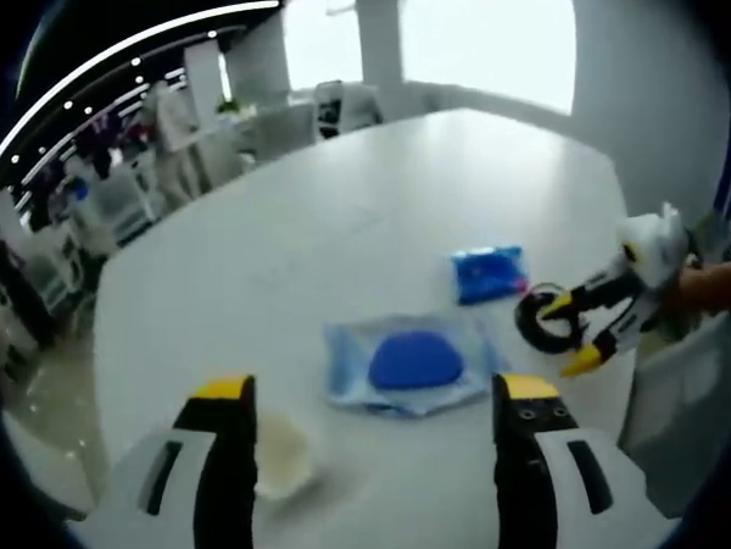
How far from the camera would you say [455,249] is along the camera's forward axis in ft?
1.441

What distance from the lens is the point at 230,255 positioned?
0.484 m

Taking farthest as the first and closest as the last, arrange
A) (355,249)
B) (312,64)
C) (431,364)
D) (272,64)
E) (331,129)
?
1. (272,64)
2. (312,64)
3. (331,129)
4. (355,249)
5. (431,364)

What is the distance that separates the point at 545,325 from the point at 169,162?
2.684m

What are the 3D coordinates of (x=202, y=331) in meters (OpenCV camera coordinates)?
(-0.264, 0.092, 0.353)

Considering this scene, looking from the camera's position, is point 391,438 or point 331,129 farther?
point 331,129

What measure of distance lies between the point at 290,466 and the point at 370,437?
0.106m

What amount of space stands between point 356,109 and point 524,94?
1491 millimetres

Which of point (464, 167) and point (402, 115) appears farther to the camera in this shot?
point (402, 115)

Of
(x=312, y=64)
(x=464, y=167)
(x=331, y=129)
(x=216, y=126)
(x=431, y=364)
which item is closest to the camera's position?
(x=431, y=364)

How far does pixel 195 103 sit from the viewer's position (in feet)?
10.206

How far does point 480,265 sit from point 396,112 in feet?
9.025

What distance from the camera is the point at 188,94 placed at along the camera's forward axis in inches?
118.03

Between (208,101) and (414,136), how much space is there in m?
4.612

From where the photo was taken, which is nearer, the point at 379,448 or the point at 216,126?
the point at 379,448

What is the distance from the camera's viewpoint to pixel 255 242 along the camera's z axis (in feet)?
1.671

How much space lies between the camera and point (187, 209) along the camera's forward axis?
702mm

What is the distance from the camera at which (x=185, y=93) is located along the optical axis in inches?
117.94

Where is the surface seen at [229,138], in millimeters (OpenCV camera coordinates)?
(-1529, -1508, 2315)

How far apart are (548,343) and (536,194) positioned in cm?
48.7

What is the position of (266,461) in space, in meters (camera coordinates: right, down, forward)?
(-0.082, 0.154, 0.160)

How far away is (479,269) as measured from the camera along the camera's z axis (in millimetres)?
361

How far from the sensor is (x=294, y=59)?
2.945 metres
